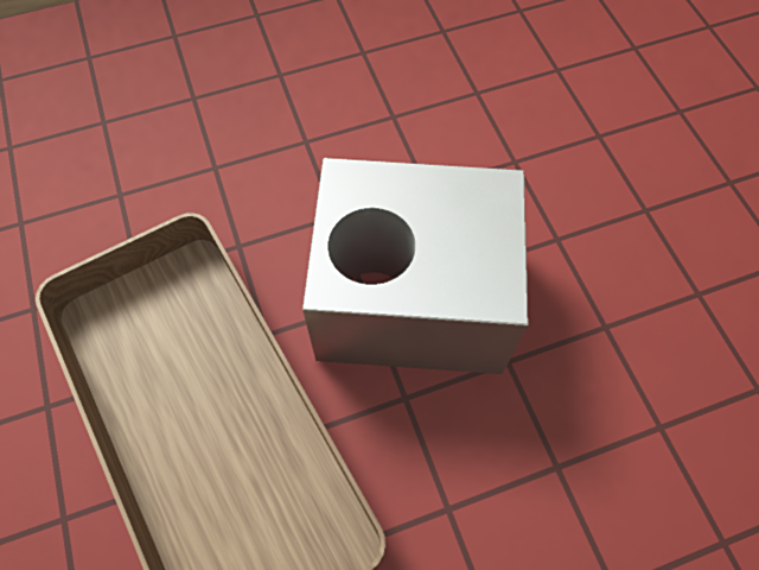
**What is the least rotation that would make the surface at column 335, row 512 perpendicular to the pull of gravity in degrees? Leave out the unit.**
0

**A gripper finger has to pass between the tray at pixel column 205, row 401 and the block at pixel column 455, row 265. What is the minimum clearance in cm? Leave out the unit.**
1.1

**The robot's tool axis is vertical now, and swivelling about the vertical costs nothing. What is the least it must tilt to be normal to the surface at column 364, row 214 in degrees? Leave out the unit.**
89

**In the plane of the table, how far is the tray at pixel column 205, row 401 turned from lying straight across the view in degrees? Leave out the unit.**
59

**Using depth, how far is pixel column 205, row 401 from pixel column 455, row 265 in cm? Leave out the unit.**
11.6

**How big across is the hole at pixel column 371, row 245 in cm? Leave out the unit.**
3.2

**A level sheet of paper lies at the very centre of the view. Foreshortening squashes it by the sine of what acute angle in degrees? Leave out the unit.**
64

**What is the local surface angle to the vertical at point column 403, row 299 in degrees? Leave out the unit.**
90

